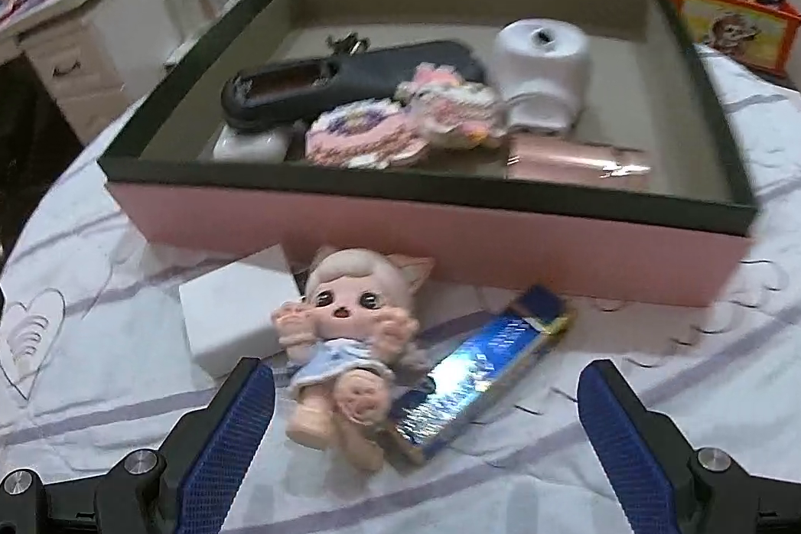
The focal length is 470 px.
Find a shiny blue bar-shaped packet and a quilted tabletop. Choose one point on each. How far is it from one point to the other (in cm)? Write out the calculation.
Shiny blue bar-shaped packet: pixel (478, 377), depth ≈ 15.5 cm
Quilted tabletop: pixel (776, 331), depth ≈ 15.8 cm
Offset across the image ≈ 13.2 cm
Depth offset = 15.8 - 15.5 = 0.3 cm
Distance = √(offset across the image² + depth offset²) = √(13.2² + 0.3²) = 13.2 cm
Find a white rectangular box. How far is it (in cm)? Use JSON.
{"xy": [237, 312], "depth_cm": 17.2}
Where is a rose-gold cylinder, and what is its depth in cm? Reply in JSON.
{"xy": [577, 163], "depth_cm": 16.2}
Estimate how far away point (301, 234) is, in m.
0.188
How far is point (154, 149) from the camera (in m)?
0.220
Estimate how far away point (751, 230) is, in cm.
13.6
